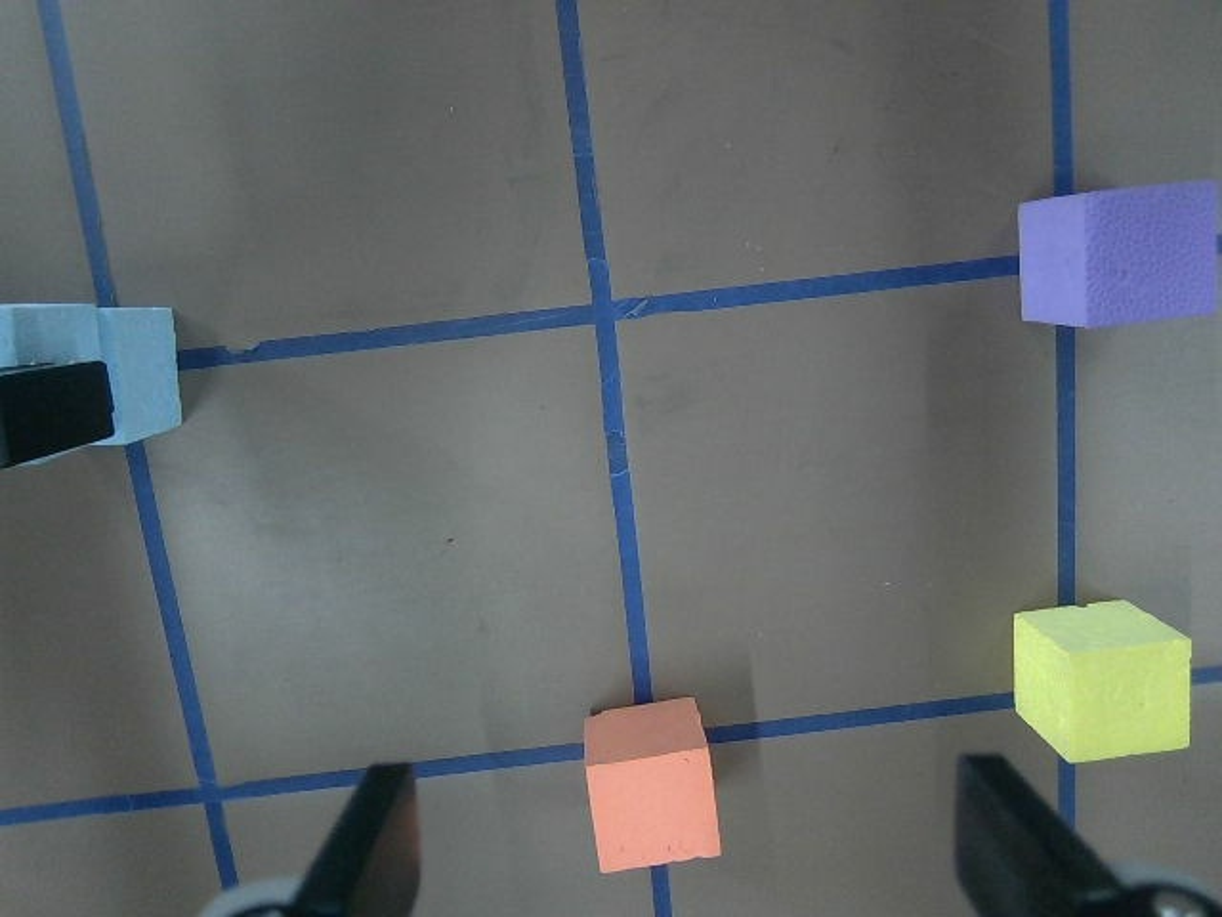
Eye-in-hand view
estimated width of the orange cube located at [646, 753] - 6 cm
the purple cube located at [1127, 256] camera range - 39 cm
